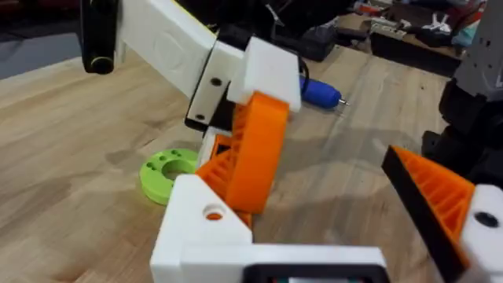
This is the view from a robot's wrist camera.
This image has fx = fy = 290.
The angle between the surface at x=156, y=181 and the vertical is 83°.
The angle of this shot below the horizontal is 37°.
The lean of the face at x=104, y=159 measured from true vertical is 90°.
